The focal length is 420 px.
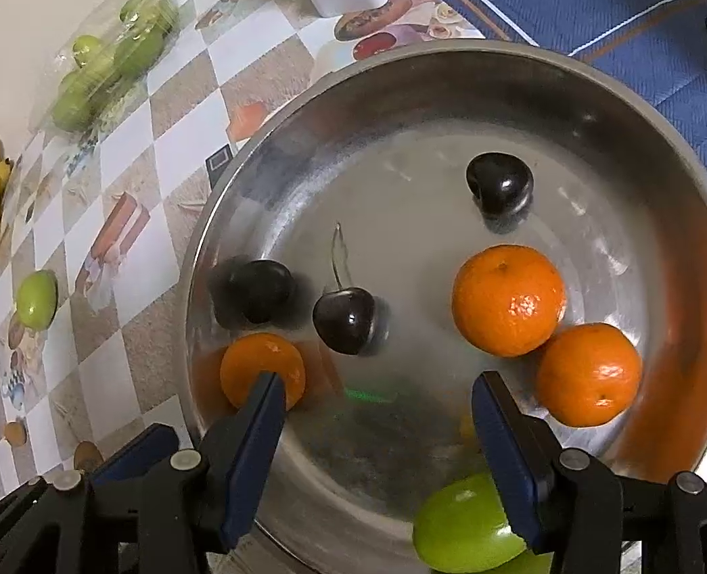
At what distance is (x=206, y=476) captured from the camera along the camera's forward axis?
7.6 centimetres

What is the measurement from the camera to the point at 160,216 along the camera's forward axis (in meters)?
0.252

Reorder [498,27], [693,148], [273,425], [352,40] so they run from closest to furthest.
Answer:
[273,425] → [693,148] → [498,27] → [352,40]

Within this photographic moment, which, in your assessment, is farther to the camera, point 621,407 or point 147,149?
point 147,149

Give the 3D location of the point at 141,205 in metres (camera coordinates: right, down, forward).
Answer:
(-0.152, -0.057, 0.264)

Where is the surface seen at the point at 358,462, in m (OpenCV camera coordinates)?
(0.001, 0.076, 0.170)

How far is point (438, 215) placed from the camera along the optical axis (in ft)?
0.581

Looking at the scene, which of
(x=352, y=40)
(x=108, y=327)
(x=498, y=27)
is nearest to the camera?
(x=498, y=27)

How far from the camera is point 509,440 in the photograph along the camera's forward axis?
87 mm

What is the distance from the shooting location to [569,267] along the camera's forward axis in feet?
0.494

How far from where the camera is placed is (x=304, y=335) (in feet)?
0.626

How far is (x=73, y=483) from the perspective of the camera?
65 millimetres

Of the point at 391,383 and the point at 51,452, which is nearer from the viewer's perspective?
the point at 391,383

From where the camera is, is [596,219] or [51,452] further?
[51,452]

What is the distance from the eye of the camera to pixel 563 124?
14.9cm

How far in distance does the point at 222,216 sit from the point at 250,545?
0.169m

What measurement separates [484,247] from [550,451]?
10.3cm

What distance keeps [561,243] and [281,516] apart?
0.163 meters

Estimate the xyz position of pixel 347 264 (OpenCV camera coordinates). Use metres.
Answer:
(-0.003, -0.010, 0.190)

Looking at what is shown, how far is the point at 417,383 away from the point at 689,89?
19.7 centimetres

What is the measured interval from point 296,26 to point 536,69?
0.180m

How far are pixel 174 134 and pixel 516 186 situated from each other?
0.777 ft

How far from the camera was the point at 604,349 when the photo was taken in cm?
11.5
